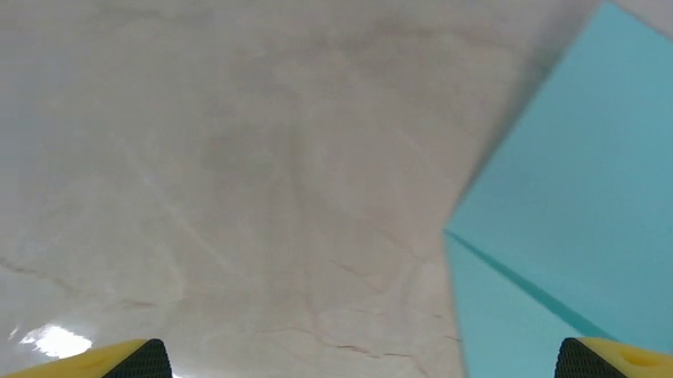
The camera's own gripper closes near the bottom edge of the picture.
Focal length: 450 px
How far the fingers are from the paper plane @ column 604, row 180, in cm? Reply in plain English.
Distance from the claw tips to the paper plane @ column 604, row 180 is estimated at 13.4 cm.

